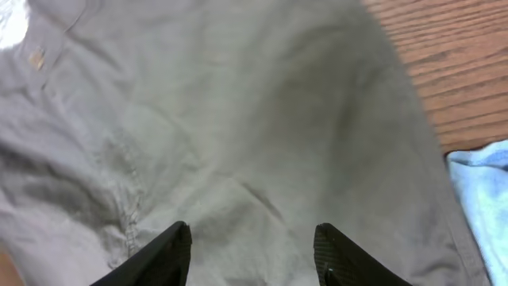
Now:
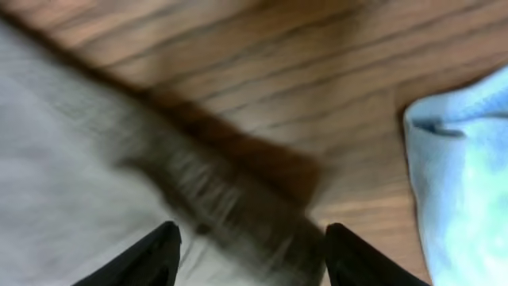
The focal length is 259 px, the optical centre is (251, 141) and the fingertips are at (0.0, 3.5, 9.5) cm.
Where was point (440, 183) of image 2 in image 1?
[468, 194]
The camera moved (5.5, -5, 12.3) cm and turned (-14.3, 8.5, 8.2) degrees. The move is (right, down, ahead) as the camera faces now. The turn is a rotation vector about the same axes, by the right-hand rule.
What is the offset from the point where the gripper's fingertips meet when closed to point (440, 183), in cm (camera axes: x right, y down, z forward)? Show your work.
Match in image 1: (468, 194)
Lens distortion: small
With the camera's turn undone = (468, 194) rotated by (14.3, -8.5, -8.2) degrees = (409, 101)
Shift in y = 101 - 183 = -82 px
Pixels from centre = 101 - 141 = -40 px
Depth = (focal length * move down - pixels from centre * move ahead) / shift = (259 * (-5) - (-40) * 12.3) / (-82) = (-1295 - (-492)) / (-82) = -803 / (-82) = 9.8 cm
Right of the camera = (x - centre x) * depth / focal length = (440 - 251) * 9.8 / 259 = 7.2 cm
Down from the camera = (y - centre y) * depth / focal length = (183 - 141) * 9.8 / 259 = 1.6 cm
From the fingertips = (right, down, depth) - fingertips = (7.2, 1.6, 9.8) - (0.0, 3.5, 9.5) = (7.2, -1.9, 0.3) cm
Between the fingers? no
